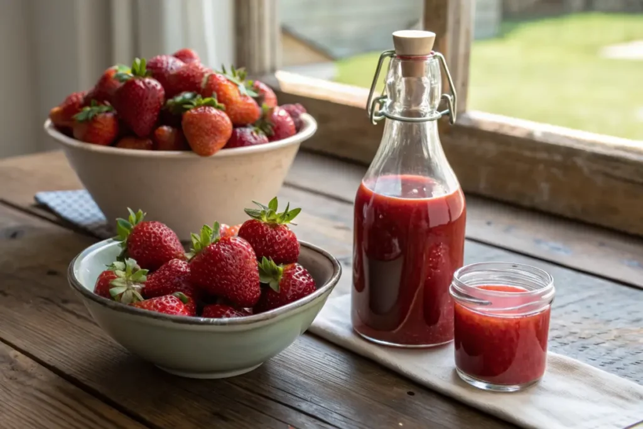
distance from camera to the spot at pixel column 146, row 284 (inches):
32
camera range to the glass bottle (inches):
33
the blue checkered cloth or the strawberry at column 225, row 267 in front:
strawberry
